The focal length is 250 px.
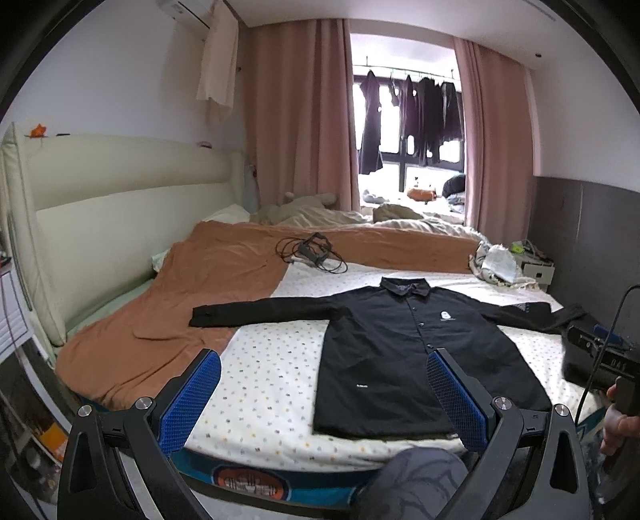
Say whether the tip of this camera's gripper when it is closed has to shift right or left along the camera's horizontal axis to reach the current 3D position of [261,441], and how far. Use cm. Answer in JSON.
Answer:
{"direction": "left", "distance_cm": 8.9}

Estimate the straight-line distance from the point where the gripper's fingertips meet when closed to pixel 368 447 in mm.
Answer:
284

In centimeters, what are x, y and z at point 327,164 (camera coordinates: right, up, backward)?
(4.1, 85.8, -173.7)

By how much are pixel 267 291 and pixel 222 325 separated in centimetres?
26.9

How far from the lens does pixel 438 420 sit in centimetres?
32.2

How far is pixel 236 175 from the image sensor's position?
1734 millimetres

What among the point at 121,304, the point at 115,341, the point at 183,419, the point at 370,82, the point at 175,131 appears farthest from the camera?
the point at 370,82

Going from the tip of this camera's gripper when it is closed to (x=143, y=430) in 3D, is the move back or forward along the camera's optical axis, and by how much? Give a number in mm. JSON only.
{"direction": "back", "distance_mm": 80}

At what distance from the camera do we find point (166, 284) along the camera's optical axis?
813 mm

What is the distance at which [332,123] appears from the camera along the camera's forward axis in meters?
1.586

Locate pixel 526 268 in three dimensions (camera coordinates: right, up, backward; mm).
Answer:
(1520, 66, -1362)

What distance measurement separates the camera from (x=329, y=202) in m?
1.849

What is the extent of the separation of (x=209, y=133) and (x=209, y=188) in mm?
482

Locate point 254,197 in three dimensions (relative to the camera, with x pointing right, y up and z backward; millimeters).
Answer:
(-551, 659, -1902)

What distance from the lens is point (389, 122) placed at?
2.259 meters

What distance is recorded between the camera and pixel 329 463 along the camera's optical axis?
28.4 cm

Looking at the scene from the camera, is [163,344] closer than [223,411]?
No

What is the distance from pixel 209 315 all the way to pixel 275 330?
0.675ft

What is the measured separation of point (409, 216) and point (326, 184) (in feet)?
2.389

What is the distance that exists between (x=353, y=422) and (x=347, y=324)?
307 millimetres

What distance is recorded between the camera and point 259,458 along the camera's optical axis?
285 millimetres

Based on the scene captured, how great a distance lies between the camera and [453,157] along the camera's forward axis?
232.3cm

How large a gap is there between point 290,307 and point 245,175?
1.548 meters

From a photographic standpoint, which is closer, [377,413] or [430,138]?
[377,413]

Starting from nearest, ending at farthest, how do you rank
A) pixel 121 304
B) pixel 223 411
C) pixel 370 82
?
pixel 223 411
pixel 121 304
pixel 370 82

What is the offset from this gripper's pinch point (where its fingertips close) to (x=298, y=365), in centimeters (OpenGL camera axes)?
(-4.8, -14.8, -35.9)
